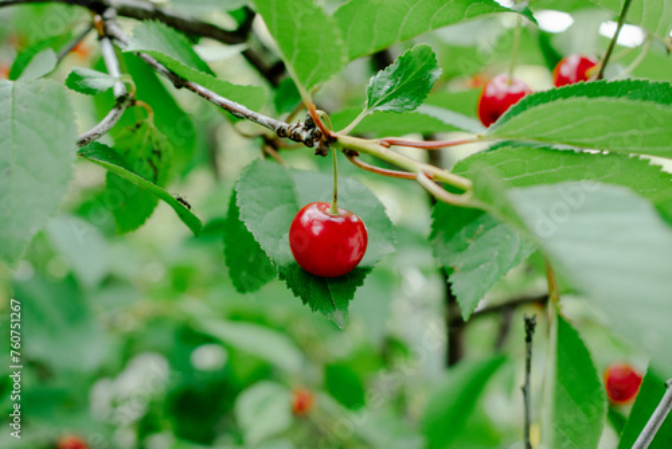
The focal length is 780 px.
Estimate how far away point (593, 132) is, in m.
0.18
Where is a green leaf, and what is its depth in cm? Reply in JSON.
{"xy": [278, 213], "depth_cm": 21.0}
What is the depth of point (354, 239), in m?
0.19
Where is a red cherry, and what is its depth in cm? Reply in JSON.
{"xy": [327, 239], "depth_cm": 18.6}
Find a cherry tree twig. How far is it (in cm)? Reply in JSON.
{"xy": [117, 89], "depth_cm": 20.9}
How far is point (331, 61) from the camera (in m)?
0.18
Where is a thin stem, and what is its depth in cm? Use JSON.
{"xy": [402, 160], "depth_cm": 17.3}
